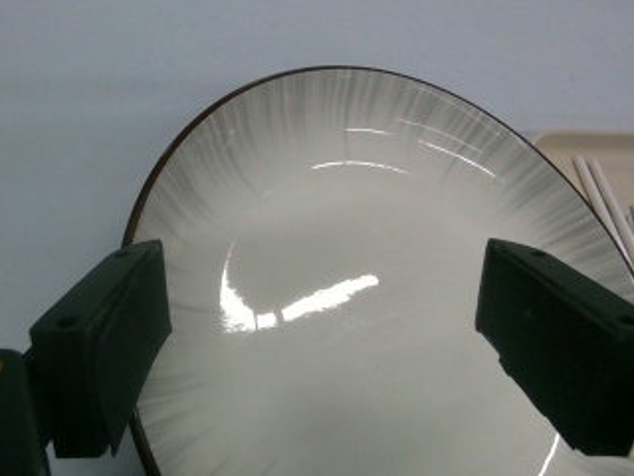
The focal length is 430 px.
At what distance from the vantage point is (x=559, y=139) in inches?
9.30

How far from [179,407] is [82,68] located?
13.4 centimetres

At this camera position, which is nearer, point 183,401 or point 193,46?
point 183,401

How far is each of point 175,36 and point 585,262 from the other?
19.5 cm

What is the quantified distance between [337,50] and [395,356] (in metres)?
0.151

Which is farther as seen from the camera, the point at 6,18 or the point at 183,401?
the point at 6,18

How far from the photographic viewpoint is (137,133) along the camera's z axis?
159 millimetres

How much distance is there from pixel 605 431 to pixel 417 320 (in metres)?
0.096

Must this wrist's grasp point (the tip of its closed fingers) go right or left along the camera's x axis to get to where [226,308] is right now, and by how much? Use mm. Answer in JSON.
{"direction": "left", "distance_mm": 30}

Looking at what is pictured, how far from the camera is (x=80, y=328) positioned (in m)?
0.060

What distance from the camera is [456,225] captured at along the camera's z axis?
0.185m

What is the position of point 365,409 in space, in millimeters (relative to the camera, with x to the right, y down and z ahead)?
(16, 58, 147)

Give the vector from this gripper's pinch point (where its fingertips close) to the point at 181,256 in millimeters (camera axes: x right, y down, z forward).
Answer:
(-40, -2, 11)

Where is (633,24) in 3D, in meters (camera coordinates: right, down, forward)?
(0.244, -0.165, 0.352)

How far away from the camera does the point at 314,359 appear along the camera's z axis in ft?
0.485

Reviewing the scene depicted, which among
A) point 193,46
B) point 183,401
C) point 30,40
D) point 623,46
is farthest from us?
point 623,46

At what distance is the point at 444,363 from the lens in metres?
0.165

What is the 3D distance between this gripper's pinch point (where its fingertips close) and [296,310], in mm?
41

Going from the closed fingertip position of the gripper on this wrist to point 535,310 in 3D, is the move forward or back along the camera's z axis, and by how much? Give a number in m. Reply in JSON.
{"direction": "back", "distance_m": 0.030}

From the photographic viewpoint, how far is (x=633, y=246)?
224mm

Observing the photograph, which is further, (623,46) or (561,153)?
(623,46)

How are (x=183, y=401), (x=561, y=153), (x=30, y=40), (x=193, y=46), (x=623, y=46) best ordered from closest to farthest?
1. (x=183, y=401)
2. (x=30, y=40)
3. (x=193, y=46)
4. (x=561, y=153)
5. (x=623, y=46)

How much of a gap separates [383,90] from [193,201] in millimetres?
89

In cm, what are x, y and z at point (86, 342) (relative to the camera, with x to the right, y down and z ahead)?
(-3.4, 1.5, 6.0)

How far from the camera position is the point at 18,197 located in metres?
0.133

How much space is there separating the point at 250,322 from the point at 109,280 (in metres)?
0.073

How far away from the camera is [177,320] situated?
0.128m
